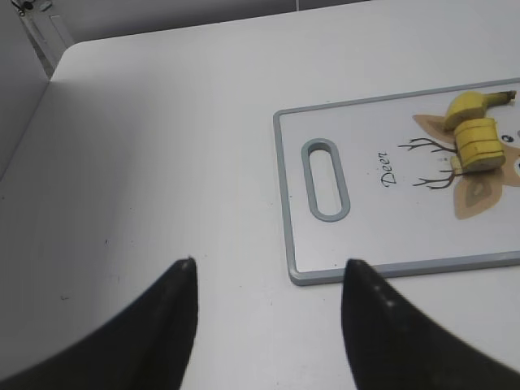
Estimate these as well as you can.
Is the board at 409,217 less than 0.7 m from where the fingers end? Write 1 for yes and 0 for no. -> 1
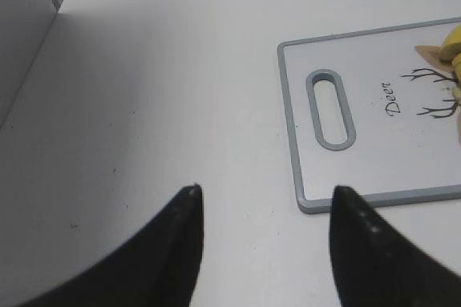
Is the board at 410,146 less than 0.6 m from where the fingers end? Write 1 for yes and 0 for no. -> 1
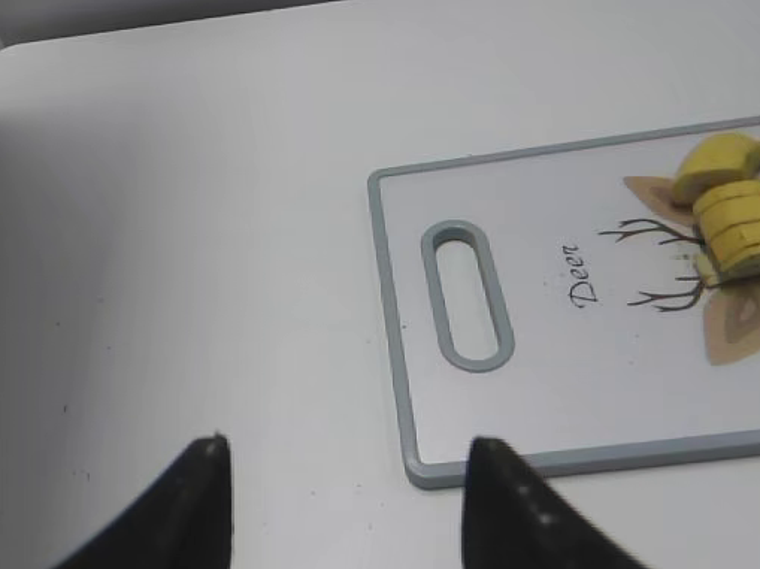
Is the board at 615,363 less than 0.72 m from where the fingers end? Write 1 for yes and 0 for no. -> 1
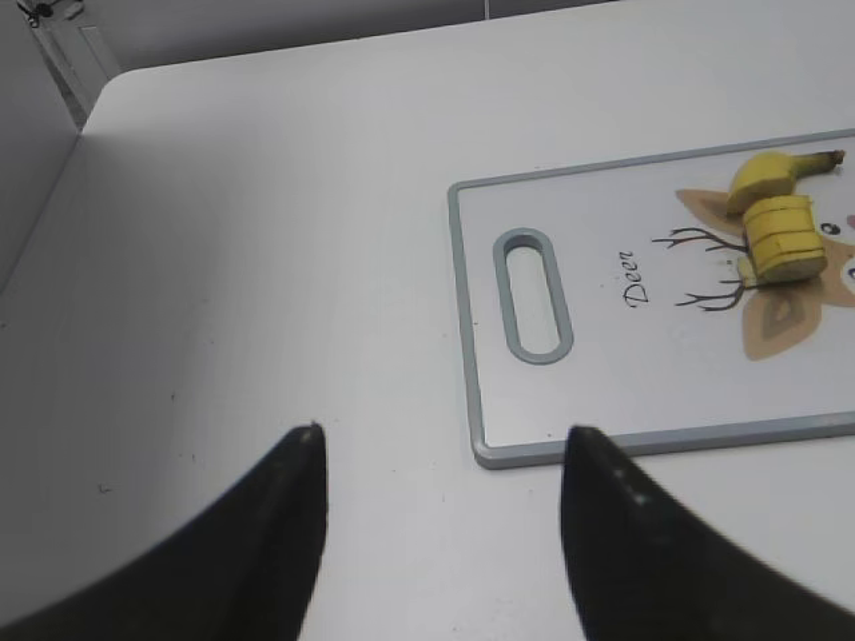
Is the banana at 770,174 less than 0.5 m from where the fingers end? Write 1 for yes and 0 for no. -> 1
